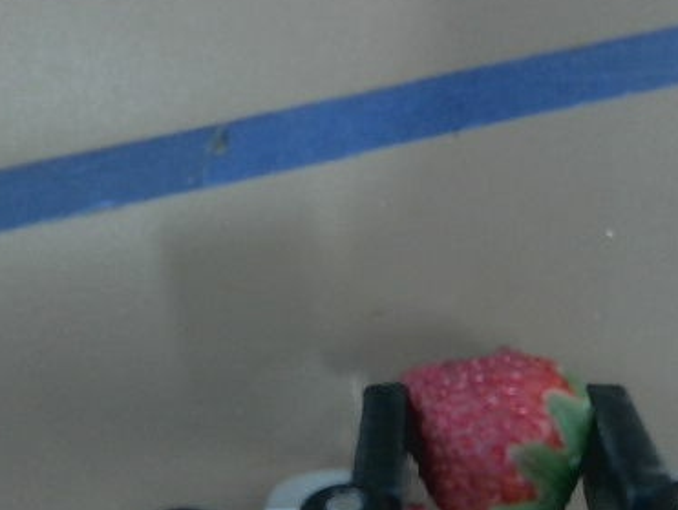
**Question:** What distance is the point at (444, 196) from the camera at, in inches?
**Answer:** 5.7 in

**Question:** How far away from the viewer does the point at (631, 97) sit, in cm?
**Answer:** 14.0 cm

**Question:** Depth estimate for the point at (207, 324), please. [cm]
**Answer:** 14.9 cm

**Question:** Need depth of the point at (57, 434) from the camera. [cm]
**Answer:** 15.5 cm

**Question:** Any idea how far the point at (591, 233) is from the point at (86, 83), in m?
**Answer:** 0.087 m

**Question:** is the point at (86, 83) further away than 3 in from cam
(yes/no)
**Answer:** Yes

